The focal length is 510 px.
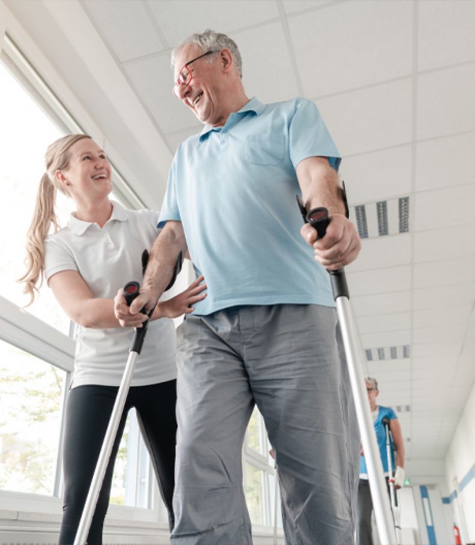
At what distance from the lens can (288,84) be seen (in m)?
3.47

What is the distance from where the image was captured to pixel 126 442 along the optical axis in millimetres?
3479

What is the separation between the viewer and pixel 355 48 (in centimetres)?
319

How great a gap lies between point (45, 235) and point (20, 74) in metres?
1.61

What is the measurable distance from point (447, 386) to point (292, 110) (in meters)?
9.30

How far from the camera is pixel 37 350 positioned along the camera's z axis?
246cm

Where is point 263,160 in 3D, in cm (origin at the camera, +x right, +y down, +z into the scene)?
(7, -30, 137)

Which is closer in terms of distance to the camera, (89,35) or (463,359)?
(89,35)

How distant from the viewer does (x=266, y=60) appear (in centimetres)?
325

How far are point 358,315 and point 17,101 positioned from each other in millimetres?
5094

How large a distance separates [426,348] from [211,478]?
7.35 m

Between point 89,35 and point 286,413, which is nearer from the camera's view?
point 286,413

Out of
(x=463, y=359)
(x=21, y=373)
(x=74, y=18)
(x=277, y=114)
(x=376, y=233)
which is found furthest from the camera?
(x=463, y=359)

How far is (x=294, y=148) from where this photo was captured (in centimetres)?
132

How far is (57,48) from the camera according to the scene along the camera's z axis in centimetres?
301

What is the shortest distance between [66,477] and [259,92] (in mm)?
2870

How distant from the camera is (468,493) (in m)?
11.0

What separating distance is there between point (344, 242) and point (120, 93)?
9.37 ft

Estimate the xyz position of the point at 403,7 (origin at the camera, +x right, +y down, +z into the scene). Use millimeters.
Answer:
(946, -1511, 2932)

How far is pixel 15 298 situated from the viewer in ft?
7.77

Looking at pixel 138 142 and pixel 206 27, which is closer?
pixel 206 27

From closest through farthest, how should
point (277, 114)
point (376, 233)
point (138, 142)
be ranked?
1. point (277, 114)
2. point (138, 142)
3. point (376, 233)

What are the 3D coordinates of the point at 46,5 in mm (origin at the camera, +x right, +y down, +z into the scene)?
(-1025, -1431, 2758)
